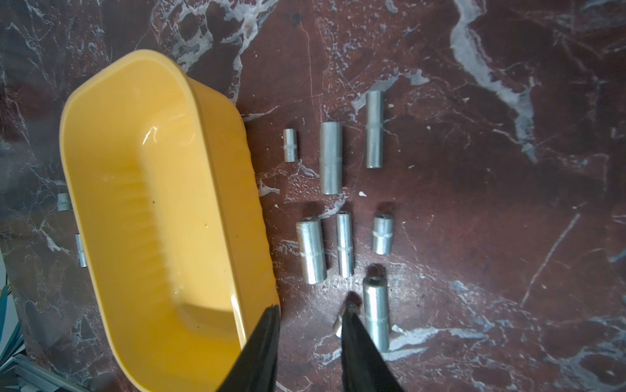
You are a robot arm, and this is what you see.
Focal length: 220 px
in gripper-cam coordinates, is the small socket @ (x=290, y=139) an up move or a down move? Answer: Up.
Say how far the tool tip is from the short socket @ (x=309, y=226). Spell it out. Answer: Eight centimetres.
If the gripper moves 4.9 centimetres in the direction it points, is it still short of the small socket @ (x=290, y=139), or not? True or false? Answer: True.
